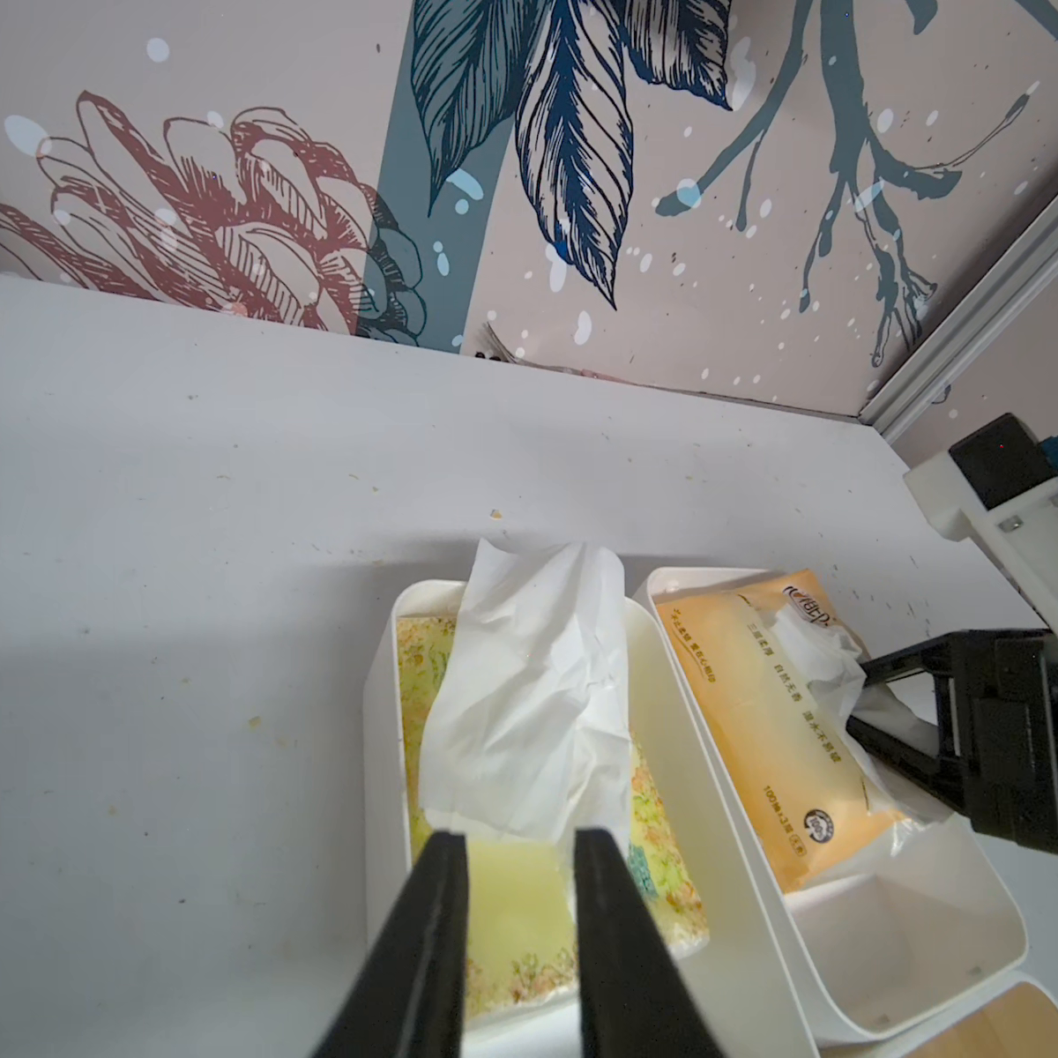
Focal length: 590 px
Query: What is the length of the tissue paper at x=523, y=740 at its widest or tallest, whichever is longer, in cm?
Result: 10.7 cm end to end.
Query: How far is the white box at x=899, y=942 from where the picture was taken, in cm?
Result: Depth: 28.7 cm.
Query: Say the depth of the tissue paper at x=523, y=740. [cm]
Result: I'd estimate 20.2 cm.
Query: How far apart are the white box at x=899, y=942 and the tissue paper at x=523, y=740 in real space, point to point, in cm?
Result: 23.5 cm
